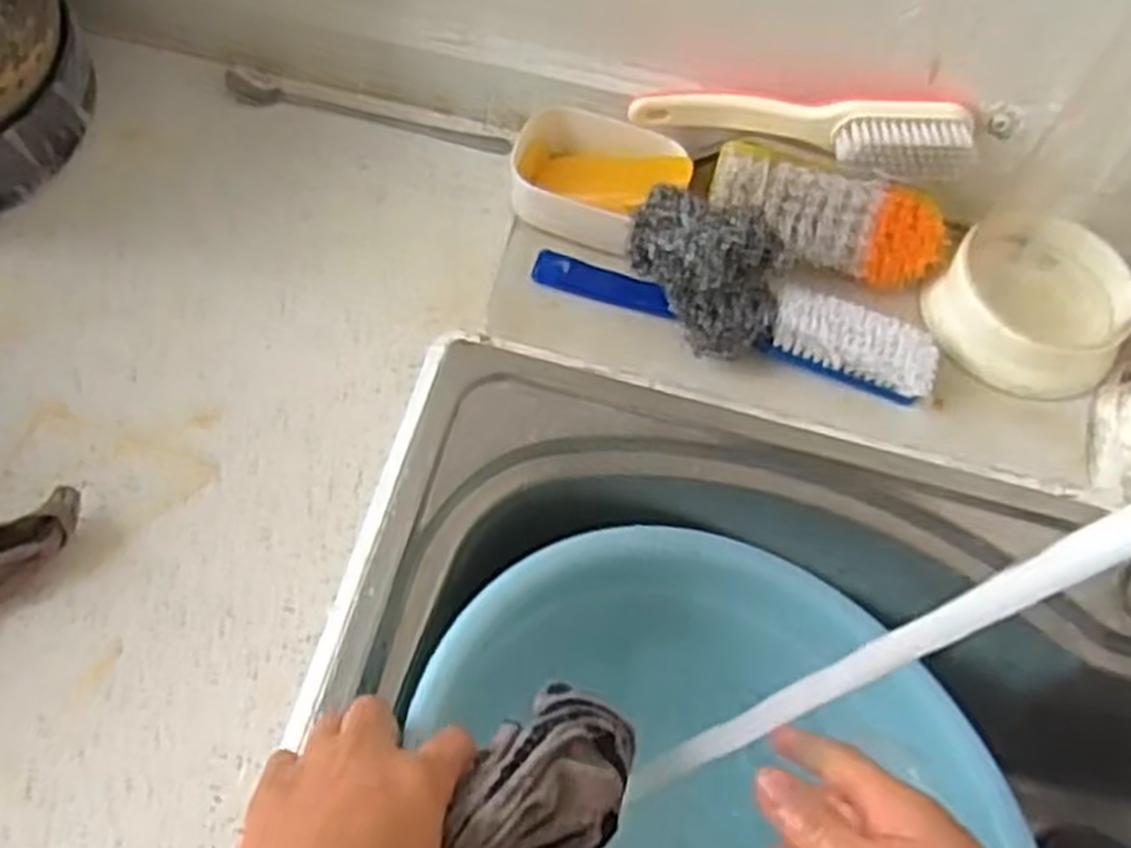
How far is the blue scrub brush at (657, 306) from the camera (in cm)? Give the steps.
Opposite edges: (531, 267), (922, 399)
Physical span parallel to the image plane ~ 24.1 cm
Span in the image = sqrt((922 - 531)**2 + (399 - 267)**2) = 413 px
Focal length ~ 1010 px
Distance = focal length * physical span / span in the image = 1010 * 24.1 / 413 = 58.9 cm
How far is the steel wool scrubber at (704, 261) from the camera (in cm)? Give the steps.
Opposite edges: (704, 199), (704, 356)
Physical span parallel to the image plane ~ 9.0 cm
Span in the image = 356 - 199 = 157 px
Distance = focal length * physical span / span in the image = 1010 * 9.0 / 157 = 57.9 cm
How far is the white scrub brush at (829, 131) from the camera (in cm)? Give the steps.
Opposite edges: (633, 122), (975, 135)
Physical span parallel to the image plane ~ 20.4 cm
Span in the image = sqrt((975 - 633)**2 + (135 - 122)**2) = 342 px
Distance = focal length * physical span / span in the image = 1010 * 20.4 / 342 = 60.2 cm
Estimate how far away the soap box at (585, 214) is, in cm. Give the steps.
Opposite edges: (542, 111), (689, 161)
Physical span parallel to the image plane ~ 9.6 cm
Span in the image = sqrt((689 - 542)**2 + (161 - 111)**2) = 155 px
Distance = focal length * physical span / span in the image = 1010 * 9.6 / 155 = 62.6 cm
